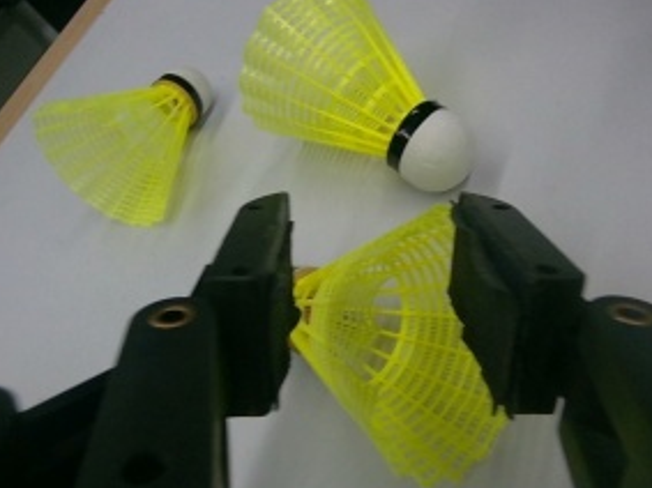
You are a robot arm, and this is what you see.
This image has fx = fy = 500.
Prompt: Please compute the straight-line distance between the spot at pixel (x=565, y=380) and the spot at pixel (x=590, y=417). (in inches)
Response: 0.3 in

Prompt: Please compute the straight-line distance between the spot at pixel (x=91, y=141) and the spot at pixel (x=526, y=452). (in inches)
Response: 8.3 in

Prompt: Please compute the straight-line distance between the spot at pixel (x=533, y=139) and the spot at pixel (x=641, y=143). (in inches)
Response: 1.3 in

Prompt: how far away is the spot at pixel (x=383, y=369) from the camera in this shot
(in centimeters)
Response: 14.5 cm

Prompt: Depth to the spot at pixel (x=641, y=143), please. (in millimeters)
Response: 153 mm

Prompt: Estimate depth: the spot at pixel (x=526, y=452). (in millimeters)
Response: 123 mm

